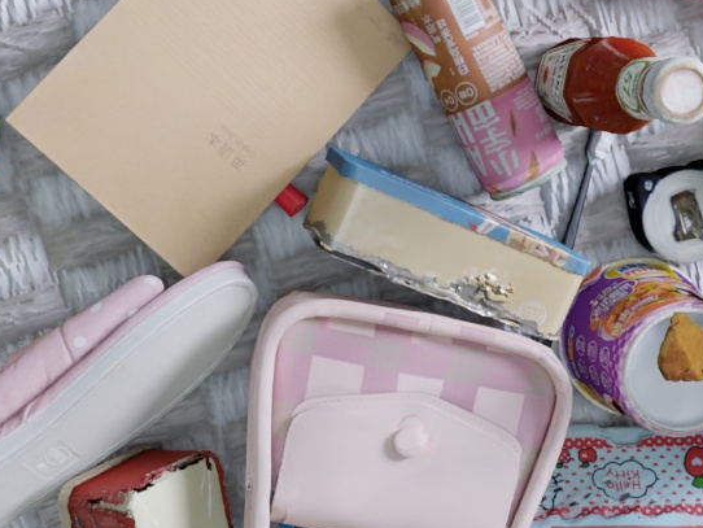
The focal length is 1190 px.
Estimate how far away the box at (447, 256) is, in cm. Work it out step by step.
Opposite edges: (313, 195), (572, 303)
Actual size ~ 17.4 cm
Size in pixels = sqrt((572 - 313)**2 + (303 - 195)**2) = 281 px
Distance from the camera = focal length * actual size / size in pixels = 1190 * 17.4 / 281 = 73.7 cm
